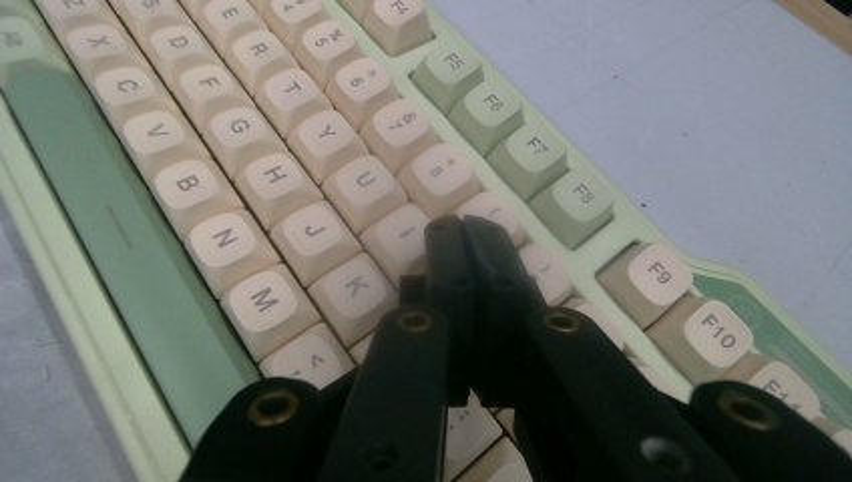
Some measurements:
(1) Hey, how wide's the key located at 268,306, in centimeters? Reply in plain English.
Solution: I'd put it at 1.7 centimeters.
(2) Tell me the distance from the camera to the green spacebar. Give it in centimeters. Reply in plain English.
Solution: It's about 9.3 centimeters away.
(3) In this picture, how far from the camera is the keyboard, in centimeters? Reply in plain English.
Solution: It's roughly 11.8 centimeters from the lens.
